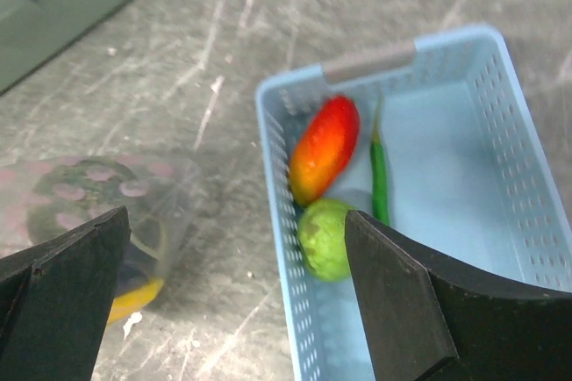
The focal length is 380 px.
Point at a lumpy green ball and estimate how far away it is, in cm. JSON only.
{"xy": [320, 229], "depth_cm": 32.3}
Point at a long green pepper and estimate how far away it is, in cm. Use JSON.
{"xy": [380, 196], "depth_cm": 37.0}
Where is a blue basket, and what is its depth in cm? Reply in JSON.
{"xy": [475, 204], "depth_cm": 35.6}
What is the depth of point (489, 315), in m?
0.058
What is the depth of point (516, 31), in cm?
38.0
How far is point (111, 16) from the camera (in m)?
0.547
